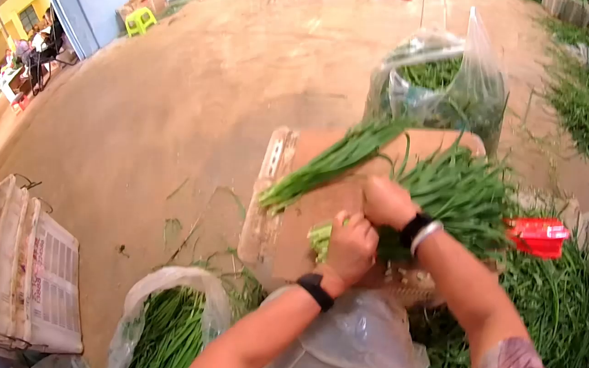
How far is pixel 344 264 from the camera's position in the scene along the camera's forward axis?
0.386 meters

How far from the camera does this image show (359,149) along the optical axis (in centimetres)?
63.1

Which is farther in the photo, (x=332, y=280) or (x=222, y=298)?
(x=222, y=298)

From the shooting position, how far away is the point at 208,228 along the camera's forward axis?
1026 millimetres

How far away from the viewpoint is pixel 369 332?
415 mm

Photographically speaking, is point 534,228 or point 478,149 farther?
point 478,149

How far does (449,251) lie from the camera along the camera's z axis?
0.307m

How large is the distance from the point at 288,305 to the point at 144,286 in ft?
1.410

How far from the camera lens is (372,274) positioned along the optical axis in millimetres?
469

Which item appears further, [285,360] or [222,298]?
[222,298]

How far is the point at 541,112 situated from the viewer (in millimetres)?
1008

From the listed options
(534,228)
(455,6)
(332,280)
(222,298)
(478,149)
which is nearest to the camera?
(332,280)

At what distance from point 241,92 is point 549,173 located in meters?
1.608

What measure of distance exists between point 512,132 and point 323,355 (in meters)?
1.244

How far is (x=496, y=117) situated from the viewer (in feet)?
2.224

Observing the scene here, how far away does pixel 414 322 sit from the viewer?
0.667 metres

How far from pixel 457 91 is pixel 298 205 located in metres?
0.566

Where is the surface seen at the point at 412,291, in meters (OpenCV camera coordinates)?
(0.213, 0.205, 0.461)

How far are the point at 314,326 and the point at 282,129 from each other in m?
0.505

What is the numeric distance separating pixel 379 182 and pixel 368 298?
0.676ft

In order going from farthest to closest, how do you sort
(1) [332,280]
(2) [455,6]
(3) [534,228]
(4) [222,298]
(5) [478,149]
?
1. (2) [455,6]
2. (4) [222,298]
3. (5) [478,149]
4. (3) [534,228]
5. (1) [332,280]

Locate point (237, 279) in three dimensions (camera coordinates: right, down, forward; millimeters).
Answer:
(-192, 323, 892)

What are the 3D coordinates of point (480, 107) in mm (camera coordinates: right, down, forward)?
(542, -212, 662)
